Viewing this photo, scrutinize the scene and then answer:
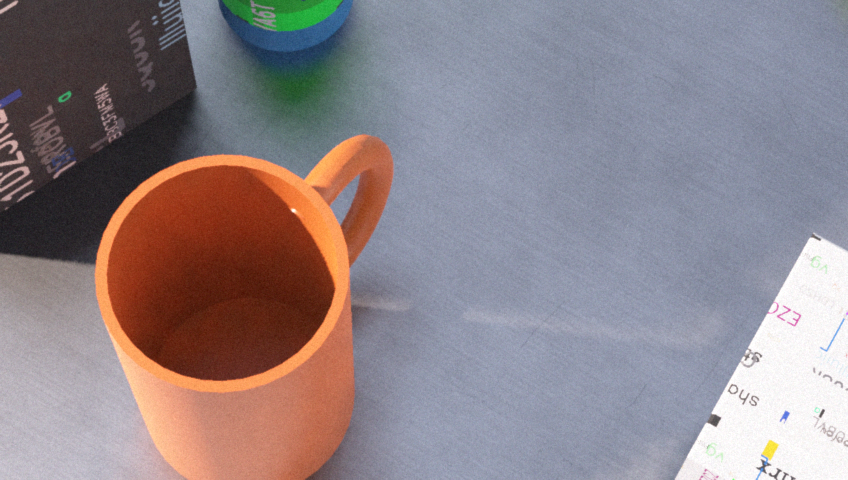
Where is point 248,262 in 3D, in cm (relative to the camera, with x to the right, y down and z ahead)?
(-5.3, 0.7, 60.0)

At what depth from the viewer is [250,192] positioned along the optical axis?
1.796ft

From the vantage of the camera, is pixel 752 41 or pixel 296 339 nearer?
pixel 296 339

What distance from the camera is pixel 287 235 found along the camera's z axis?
1.867 feet

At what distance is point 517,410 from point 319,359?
0.118 meters

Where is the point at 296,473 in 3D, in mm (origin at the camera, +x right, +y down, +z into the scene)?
(-39, 71, 602)

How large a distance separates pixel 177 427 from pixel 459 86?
17.2 centimetres

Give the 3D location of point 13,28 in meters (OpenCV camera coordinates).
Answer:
(-0.115, -0.059, 0.554)

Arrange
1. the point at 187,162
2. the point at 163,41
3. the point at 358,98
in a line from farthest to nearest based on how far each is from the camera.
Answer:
the point at 358,98 → the point at 163,41 → the point at 187,162

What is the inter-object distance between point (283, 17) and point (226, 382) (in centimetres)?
17.3

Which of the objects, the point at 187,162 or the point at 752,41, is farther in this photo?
the point at 752,41

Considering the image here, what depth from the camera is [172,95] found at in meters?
0.653

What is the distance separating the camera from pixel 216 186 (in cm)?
54.4

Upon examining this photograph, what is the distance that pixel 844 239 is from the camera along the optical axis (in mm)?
646

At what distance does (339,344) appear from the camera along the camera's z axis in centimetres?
53.6

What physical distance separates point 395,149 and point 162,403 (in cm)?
15.4

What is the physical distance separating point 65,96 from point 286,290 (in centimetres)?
9.0

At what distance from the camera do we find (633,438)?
2.034 feet

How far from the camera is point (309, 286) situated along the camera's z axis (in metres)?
0.598

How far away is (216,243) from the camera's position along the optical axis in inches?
22.95

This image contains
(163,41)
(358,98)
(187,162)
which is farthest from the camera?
(358,98)

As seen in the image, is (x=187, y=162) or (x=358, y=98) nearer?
(x=187, y=162)

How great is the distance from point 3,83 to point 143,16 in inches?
1.90
